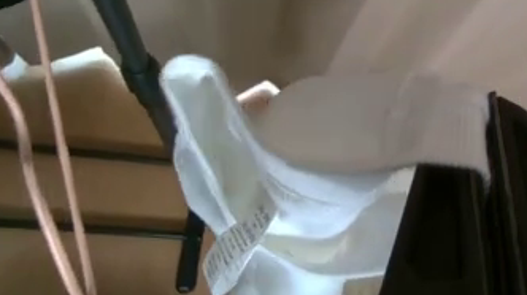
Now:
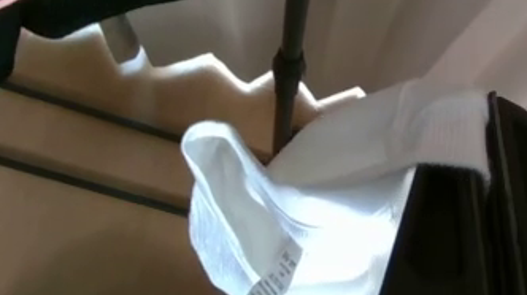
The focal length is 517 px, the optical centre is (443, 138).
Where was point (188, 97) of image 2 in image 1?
[80, 101]
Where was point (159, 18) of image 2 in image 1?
[19, 24]
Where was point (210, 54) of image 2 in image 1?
[97, 49]
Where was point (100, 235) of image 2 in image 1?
[11, 271]
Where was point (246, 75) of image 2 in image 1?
hidden
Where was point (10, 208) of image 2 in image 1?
out of view
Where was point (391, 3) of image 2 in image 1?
out of view
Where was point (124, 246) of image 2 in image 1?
[41, 277]
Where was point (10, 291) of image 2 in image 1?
out of view
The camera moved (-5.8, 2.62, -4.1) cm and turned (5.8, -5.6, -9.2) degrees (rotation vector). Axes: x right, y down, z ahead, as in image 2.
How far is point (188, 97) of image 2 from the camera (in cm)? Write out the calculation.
Same point in image 1: (80, 101)
Lens distortion: too large to triangulate
Depth ~ 128.7 cm
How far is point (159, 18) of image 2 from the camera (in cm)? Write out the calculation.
Same point in image 1: (19, 24)
Lens distortion: too large to triangulate
Depth ~ 108.1 cm
